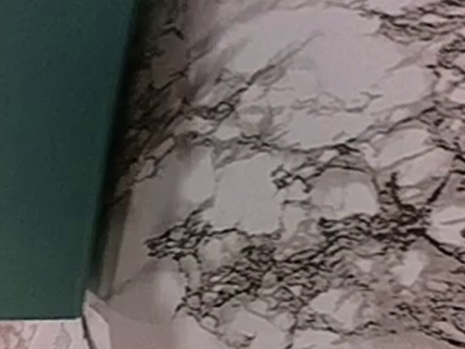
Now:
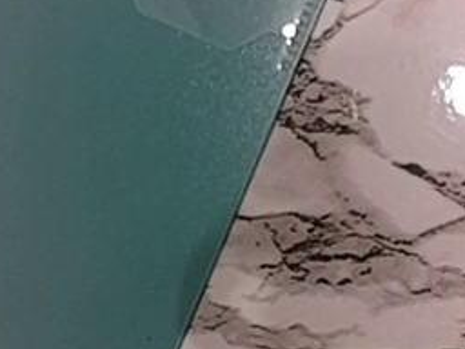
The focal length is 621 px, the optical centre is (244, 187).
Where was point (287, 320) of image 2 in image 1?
out of view
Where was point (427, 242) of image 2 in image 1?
out of view
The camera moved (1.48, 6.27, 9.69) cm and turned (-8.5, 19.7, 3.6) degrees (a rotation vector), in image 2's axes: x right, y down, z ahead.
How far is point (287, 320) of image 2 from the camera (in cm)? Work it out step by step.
Match in image 1: out of view, so can't triangulate
Depth ≈ 11.9 cm
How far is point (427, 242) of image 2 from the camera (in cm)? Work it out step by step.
Match in image 1: out of view, so can't triangulate
Depth ≈ 10.4 cm
